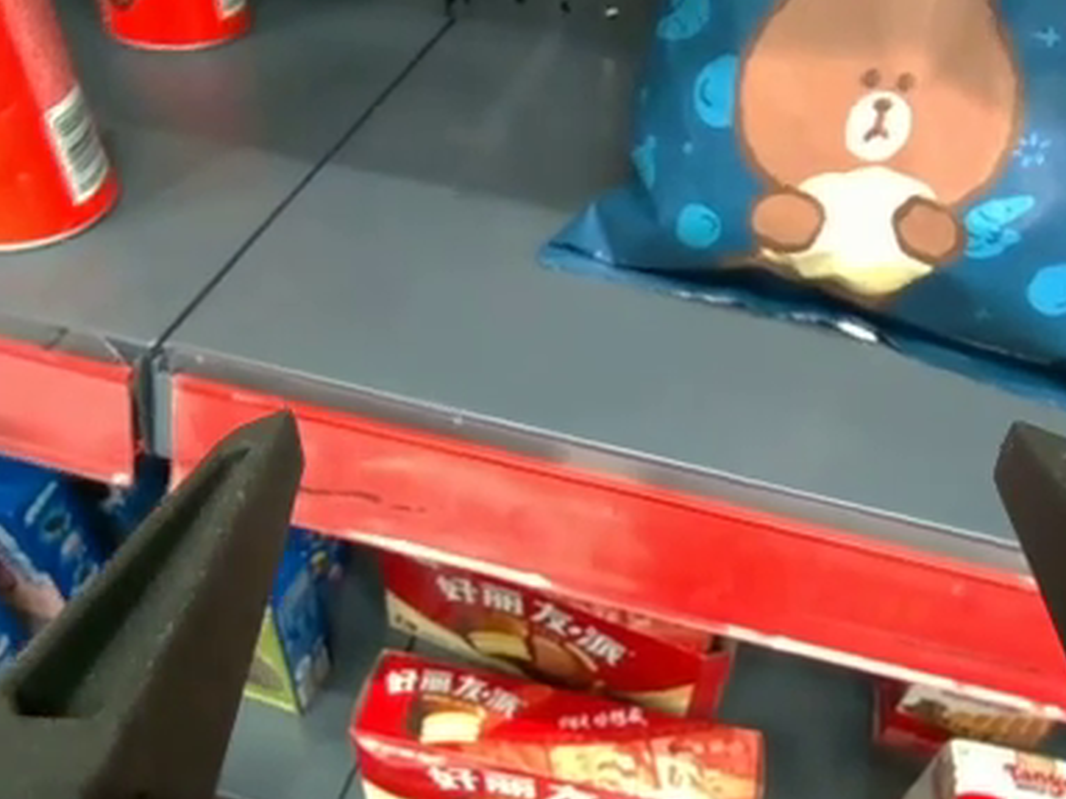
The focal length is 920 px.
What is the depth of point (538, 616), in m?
0.521
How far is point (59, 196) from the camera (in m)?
0.288
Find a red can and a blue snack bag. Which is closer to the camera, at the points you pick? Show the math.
Red can: at (160, 12), depth ≈ 38.3 cm
Blue snack bag: at (908, 126), depth ≈ 23.7 cm
Depths: 23.7 < 38.3
Closer: blue snack bag
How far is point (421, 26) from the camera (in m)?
0.422
